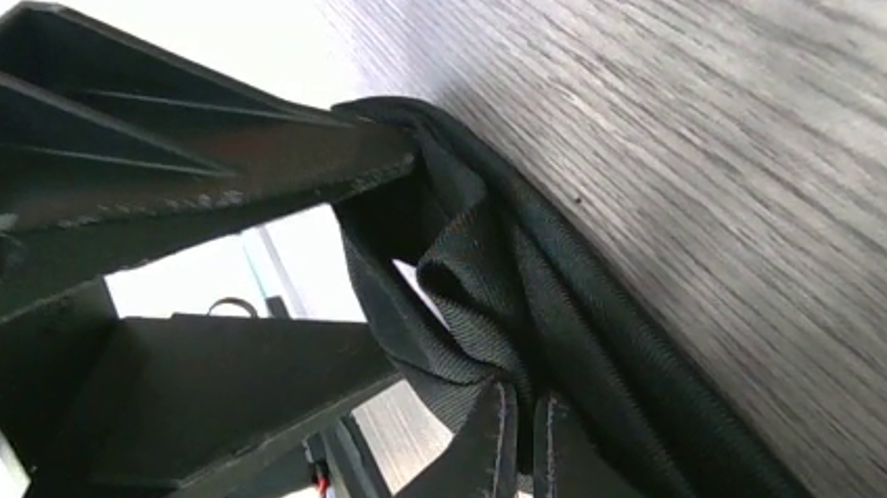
1. Approach-axis distance from fingertips to the black fabric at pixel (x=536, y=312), please.
0.6cm.
2. Estimate how far the black fabric sits to the left or right of the gripper tips.
Right 0.1cm.
